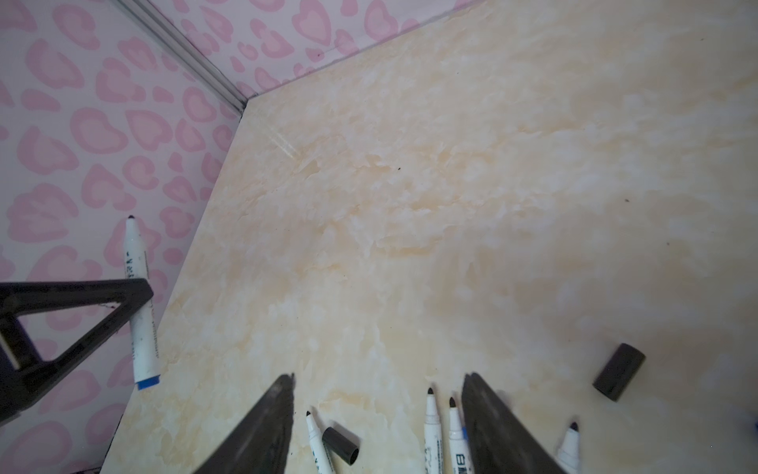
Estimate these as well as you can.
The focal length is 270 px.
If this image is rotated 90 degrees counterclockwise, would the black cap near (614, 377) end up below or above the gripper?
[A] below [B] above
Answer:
[B] above
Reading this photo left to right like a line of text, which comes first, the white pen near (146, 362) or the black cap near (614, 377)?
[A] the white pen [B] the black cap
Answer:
[A] the white pen
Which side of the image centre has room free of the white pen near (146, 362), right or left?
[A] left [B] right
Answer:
[B] right
